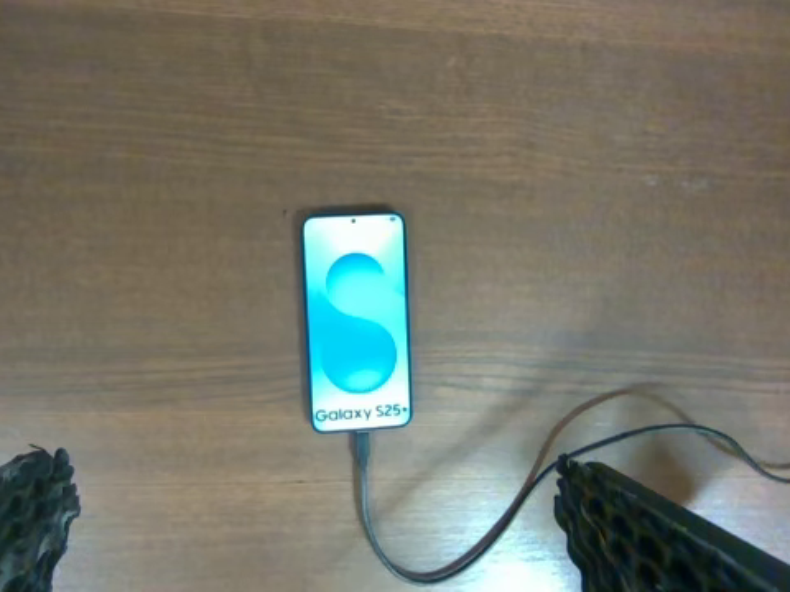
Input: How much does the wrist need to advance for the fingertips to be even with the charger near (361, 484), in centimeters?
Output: approx. 23.1 centimeters
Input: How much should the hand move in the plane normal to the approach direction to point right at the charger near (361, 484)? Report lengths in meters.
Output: right: 0.026 meters, down: 0.234 meters
